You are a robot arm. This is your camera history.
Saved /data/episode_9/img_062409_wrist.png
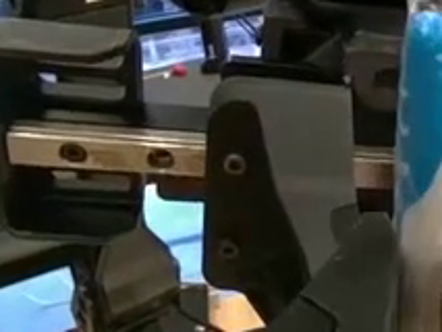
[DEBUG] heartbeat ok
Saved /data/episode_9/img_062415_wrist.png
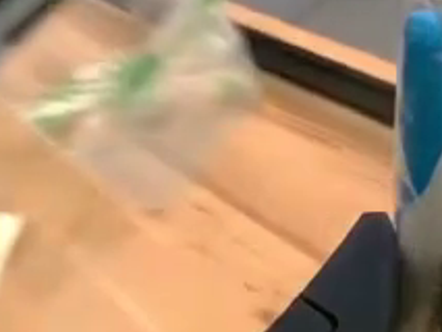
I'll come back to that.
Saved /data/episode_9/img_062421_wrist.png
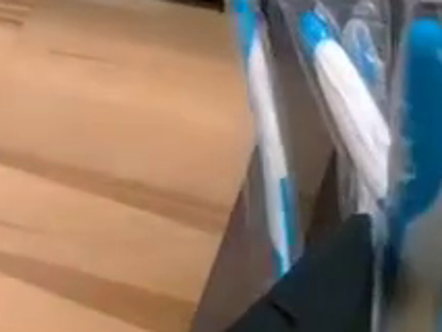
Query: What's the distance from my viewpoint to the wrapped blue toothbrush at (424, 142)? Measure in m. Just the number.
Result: 0.082
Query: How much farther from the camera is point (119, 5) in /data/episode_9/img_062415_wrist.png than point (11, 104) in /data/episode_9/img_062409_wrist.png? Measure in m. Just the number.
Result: 0.451
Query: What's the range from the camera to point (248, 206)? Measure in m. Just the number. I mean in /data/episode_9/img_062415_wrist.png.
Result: 0.431
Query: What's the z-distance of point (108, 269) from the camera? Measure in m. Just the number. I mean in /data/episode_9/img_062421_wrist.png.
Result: 0.296
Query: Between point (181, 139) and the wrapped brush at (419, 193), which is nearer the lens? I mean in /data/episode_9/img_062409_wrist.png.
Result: wrapped brush at (419, 193)
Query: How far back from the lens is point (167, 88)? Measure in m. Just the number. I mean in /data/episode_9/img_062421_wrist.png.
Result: 0.311
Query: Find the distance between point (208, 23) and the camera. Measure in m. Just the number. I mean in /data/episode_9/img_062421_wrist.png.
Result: 0.312
